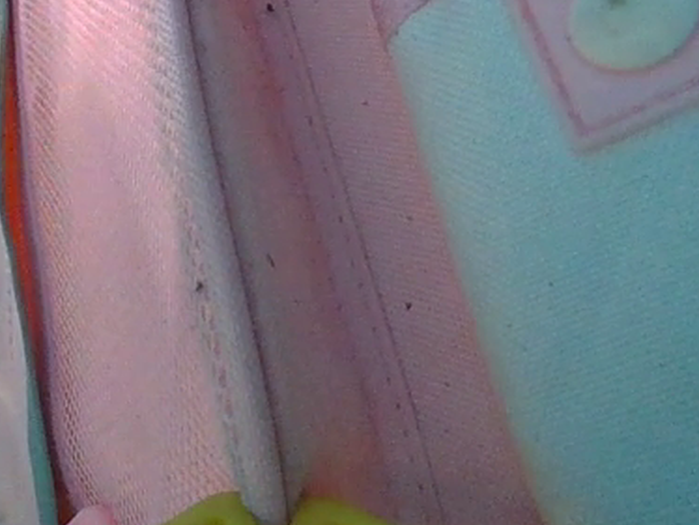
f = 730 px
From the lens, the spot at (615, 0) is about 0.079 meters away.
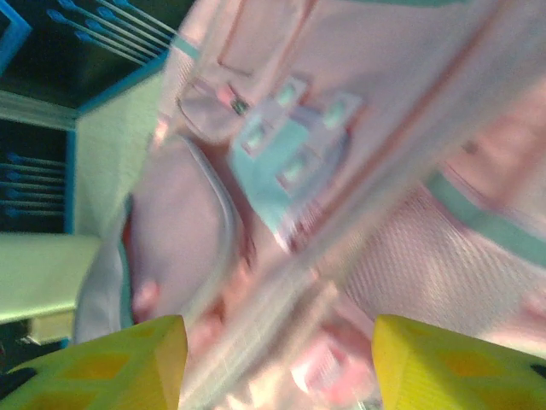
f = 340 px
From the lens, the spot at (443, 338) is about 0.074 meters away.
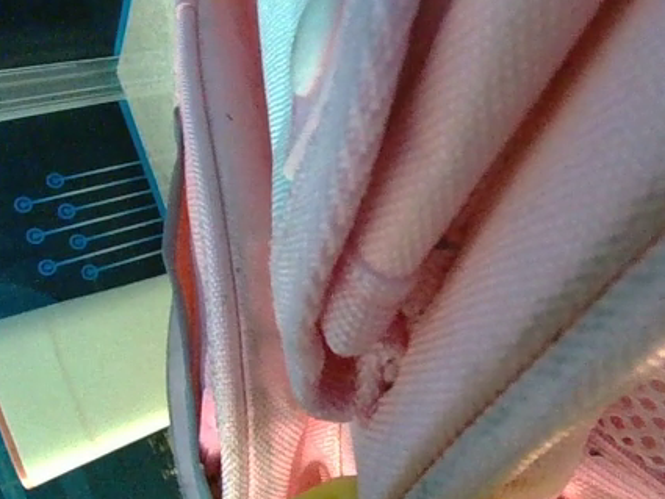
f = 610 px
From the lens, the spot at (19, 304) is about 0.684 meters away.
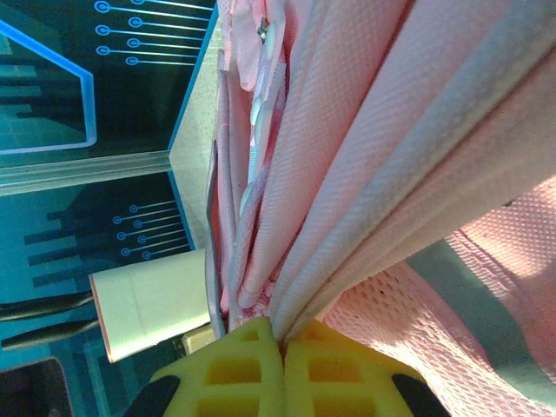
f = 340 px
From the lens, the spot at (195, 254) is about 0.575 meters away.
